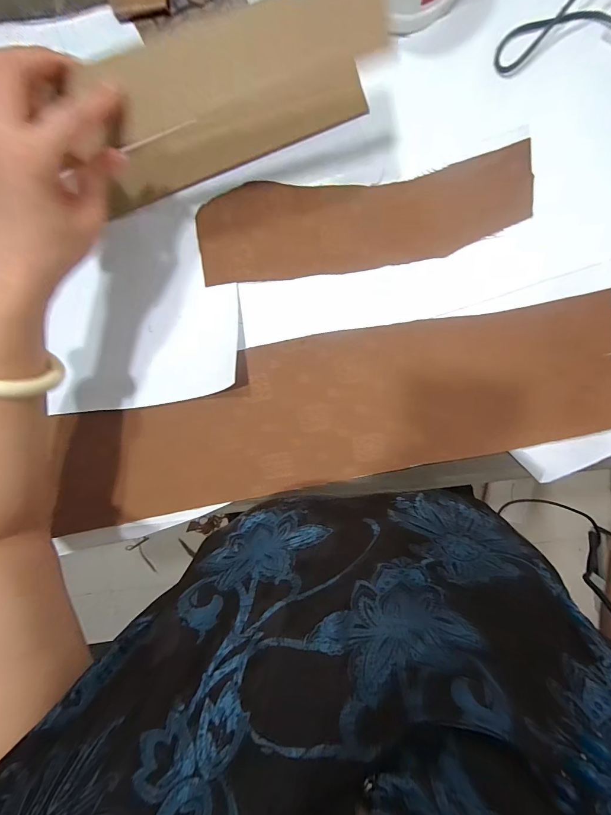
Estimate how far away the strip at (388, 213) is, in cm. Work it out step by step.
Endpoints: (199, 244), (533, 192)
True size ≈ 36.3 cm
Size in pixels = √((533 - 199)² + (244 - 192)²) = 338 px
Focal length ≈ 340 px
Depth = focal length × true size / size in pixels = 340 × 36.3 / 338 = 36.5 cm
